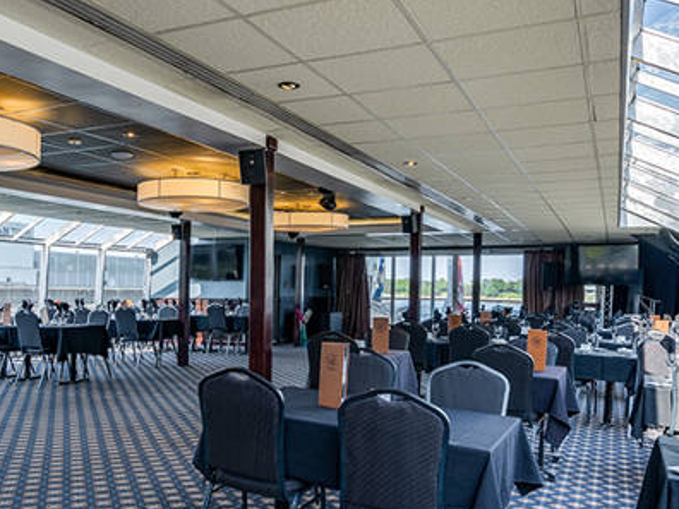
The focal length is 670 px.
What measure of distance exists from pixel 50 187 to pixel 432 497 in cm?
825

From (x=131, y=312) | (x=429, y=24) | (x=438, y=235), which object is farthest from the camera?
(x=438, y=235)

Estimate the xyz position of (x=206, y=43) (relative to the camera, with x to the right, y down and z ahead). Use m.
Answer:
(-0.79, -1.24, 3.91)

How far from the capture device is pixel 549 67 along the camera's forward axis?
437 cm

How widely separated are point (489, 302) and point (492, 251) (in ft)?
6.38

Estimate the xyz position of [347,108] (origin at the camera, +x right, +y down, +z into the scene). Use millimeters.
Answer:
(39, -1153, 5423)

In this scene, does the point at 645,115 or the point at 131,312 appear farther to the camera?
the point at 131,312

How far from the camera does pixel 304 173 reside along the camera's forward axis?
25.4 ft

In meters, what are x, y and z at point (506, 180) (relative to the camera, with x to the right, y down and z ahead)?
(2.09, -0.93, 8.93)

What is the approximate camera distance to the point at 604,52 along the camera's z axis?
4.10 m

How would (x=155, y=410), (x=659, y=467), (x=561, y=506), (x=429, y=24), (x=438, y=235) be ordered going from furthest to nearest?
(x=438, y=235) → (x=155, y=410) → (x=561, y=506) → (x=429, y=24) → (x=659, y=467)

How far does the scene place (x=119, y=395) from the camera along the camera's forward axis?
29.1 feet

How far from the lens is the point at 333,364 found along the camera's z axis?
3.71 metres

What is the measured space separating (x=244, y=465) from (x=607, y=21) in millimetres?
2897

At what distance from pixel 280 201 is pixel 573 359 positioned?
20.9 ft

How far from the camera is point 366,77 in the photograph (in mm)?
4599

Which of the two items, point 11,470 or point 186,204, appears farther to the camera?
point 186,204

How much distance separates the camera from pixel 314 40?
387 centimetres

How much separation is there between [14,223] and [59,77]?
11124 millimetres

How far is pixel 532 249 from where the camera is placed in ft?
71.4

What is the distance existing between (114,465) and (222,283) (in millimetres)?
14028

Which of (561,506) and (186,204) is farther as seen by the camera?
(186,204)

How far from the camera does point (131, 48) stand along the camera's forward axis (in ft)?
13.3
